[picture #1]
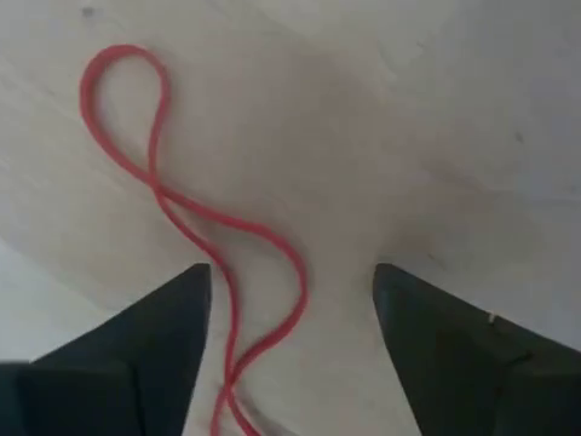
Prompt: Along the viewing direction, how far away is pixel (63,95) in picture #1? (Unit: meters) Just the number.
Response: 0.097

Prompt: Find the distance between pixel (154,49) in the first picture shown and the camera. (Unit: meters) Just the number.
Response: 0.094

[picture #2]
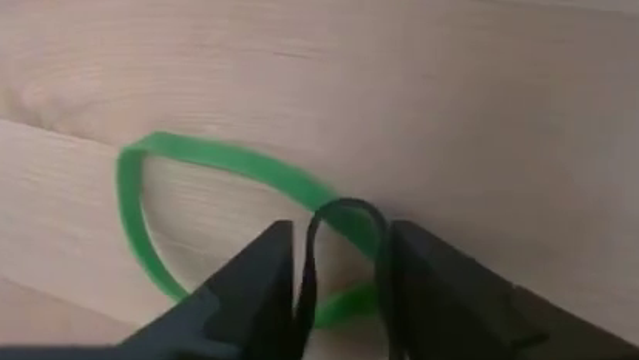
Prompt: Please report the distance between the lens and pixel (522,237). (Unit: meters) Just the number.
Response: 0.102

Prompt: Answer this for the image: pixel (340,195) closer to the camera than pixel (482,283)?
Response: No

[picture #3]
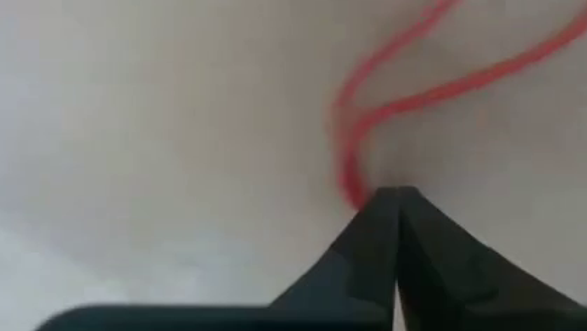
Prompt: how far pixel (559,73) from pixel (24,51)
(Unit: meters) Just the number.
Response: 0.109

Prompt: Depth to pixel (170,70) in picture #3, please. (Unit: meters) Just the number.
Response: 0.096

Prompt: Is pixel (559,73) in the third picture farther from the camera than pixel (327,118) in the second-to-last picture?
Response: No

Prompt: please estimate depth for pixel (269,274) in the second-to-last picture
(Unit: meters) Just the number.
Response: 0.077

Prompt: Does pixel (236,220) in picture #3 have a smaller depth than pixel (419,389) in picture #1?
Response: No

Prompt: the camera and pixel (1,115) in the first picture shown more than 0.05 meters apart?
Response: Yes

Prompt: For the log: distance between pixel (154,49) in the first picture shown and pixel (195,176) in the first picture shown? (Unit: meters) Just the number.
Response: 0.033

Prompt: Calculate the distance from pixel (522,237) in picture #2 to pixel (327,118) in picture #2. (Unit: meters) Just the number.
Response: 0.047

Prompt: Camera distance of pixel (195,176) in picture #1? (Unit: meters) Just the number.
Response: 0.103

